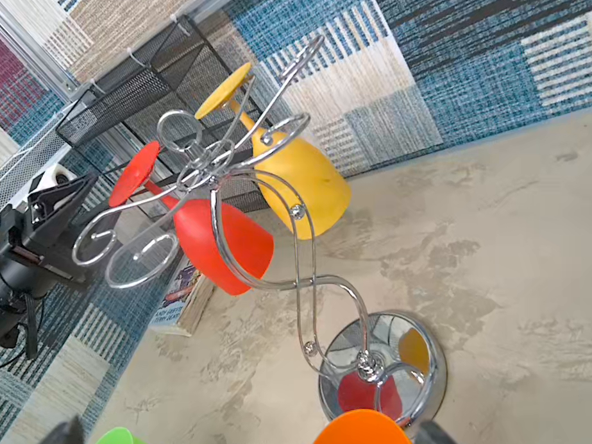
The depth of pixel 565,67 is 617 millimeters.
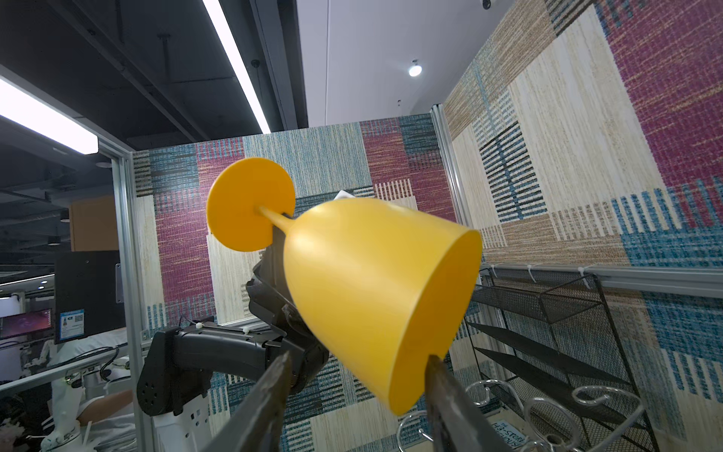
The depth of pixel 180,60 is 2631 millimeters.
